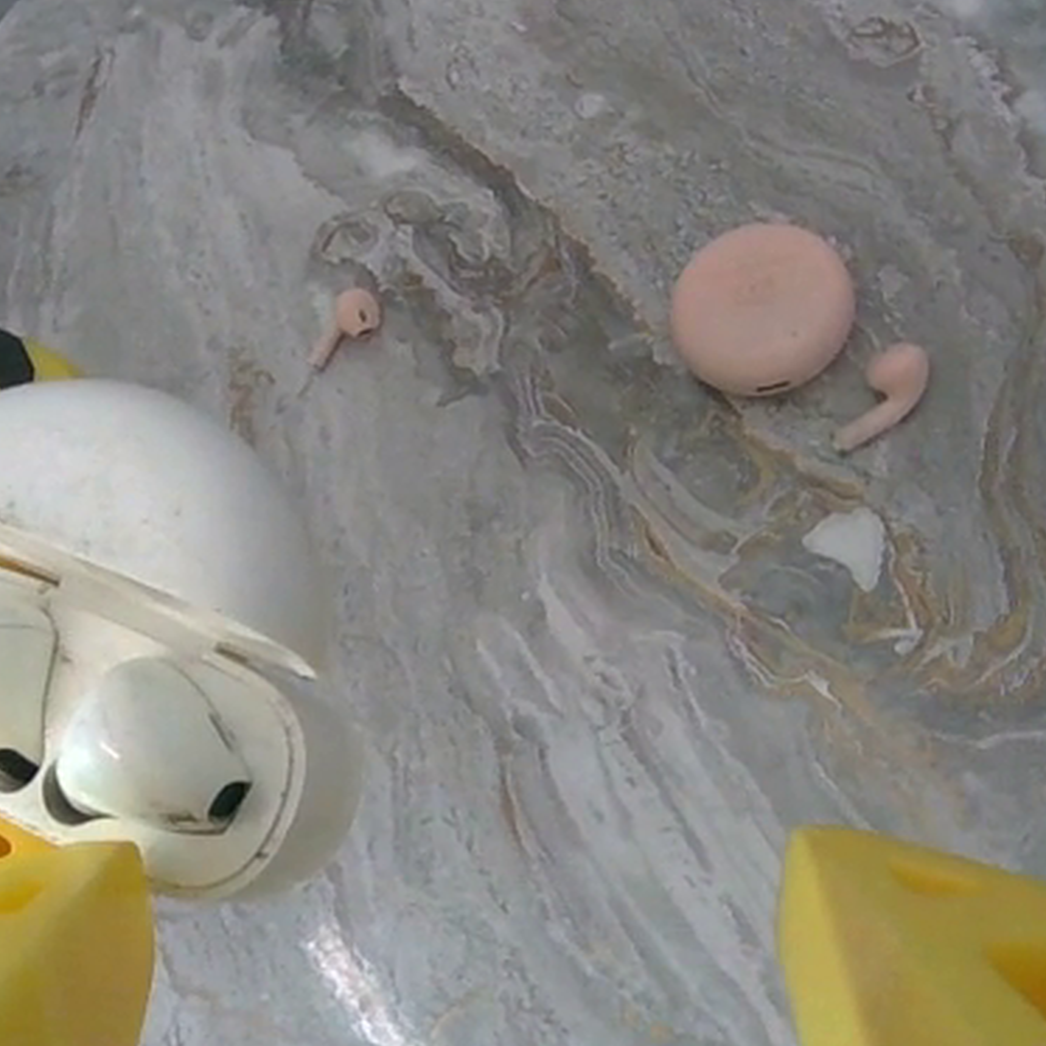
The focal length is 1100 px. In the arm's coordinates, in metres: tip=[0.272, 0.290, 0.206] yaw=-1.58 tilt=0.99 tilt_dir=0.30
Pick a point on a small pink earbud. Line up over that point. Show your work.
Small pink earbud: pixel (357, 309)
Spot straight below the gripper: (828, 976)
Error right in the image ≈ -0.116 m
Error up in the image ≈ 0.210 m
Image right, in the arm's axes = (cos(yaw), sin(yaw)) = (cos(-1.58), sin(-1.58)) = (-0.009, -1.000)
Image up, in the arm's axes = (-sin(yaw), cos(yaw)) = (1.000, -0.009)
Move = error right × image right + error up × image up = -0.116 × (-0.009, -1.000) + 0.210 × (1.000, -0.009) = (0.211, 0.114) m
Goal = tip + move = (0.272, 0.290) + (0.211, 0.114) = (0.483, 0.404) m
Length of the move = √(0.211² + 0.114²) = 0.240 m
Lined up before moving (within 0.02 m)? 0.240 ≥ 0.02, so no
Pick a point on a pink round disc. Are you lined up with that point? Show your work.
Pink round disc: pixel (764, 301)
Spot straight below the gripper: (828, 976)
Error right in the image ≈ 0.016 m (measured in the arm's xy plane; from this camera angle, the point appears left of the landing spot)
Error up in the image ≈ 0.162 m
Image right, in the arm's axes = (cos(yaw), sin(yaw)) = (cos(-1.58), sin(-1.58)) = (-0.009, -1.000)
Image up, in the arm's axes = (-sin(yaw), cos(yaw)) = (1.000, -0.009)
Move = error right × image right + error up × image up = 0.016 × (-0.009, -1.000) + 0.162 × (1.000, -0.009) = (0.162, -0.017) m
Goal = tip + move = (0.272, 0.290) + (0.162, -0.017) = (0.434, 0.273) m
Length of the move = √(0.162² + (-0.017)²) = 0.163 m
Lined up (within 0.02 m)? 0.163 ≥ 0.02, so no
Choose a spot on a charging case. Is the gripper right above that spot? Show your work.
Charging case: pixel (147, 534)
Spot straight below the gripper: (828, 976)
Error right in the image ≈ -0.012 m
Error up in the image ≈ 0.024 m
Image right, in the arm's axes = (cos(yaw), sin(yaw)) = (cos(-1.58), sin(-1.58)) = (-0.009, -1.000)
Image up, in the arm's axes = (-sin(yaw), cos(yaw)) = (1.000, -0.009)
Move = error right × image right + error up × image up = -0.012 × (-0.009, -1.000) + 0.024 × (1.000, -0.009) = (0.024, 0.012) m
Goal = tip + move = (0.272, 0.290) + (0.024, 0.012) = (0.296, 0.302) m
Length of the move = √(0.024² + 0.012²) = 0.027 m
Lined up (within 0.02 m)? 0.027 ≥ 0.02, so no
